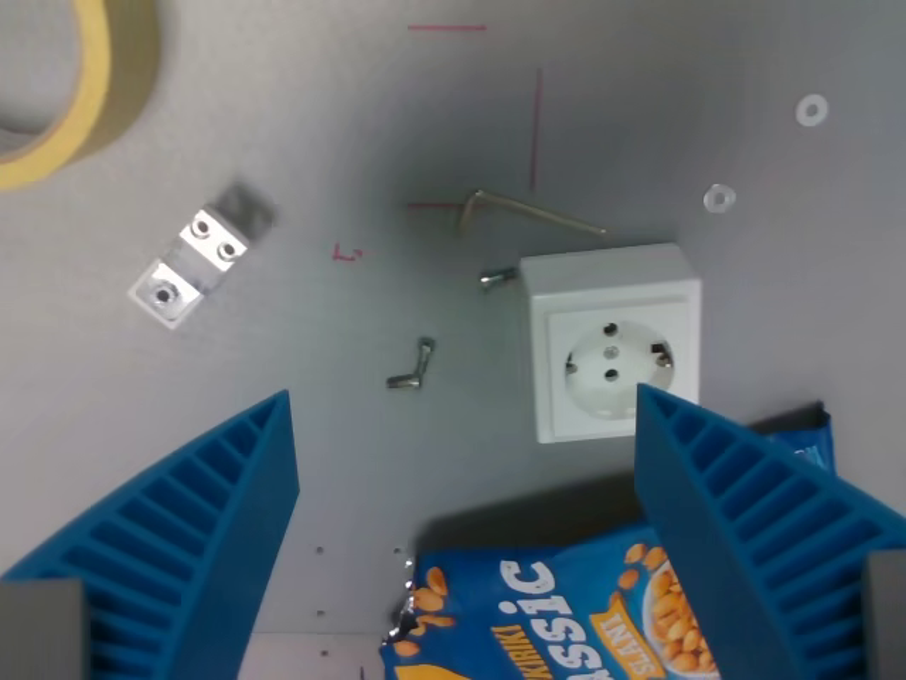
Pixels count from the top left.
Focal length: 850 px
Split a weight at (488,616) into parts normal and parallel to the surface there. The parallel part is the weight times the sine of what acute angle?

8 deg

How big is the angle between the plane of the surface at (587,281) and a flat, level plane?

87 deg

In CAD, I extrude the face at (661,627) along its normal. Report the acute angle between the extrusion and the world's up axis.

14 deg

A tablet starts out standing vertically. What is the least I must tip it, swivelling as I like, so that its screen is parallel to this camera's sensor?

67 deg

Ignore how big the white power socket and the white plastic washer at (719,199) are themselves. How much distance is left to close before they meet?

0.020 m

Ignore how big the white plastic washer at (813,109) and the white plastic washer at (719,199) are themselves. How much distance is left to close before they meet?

0.033 m

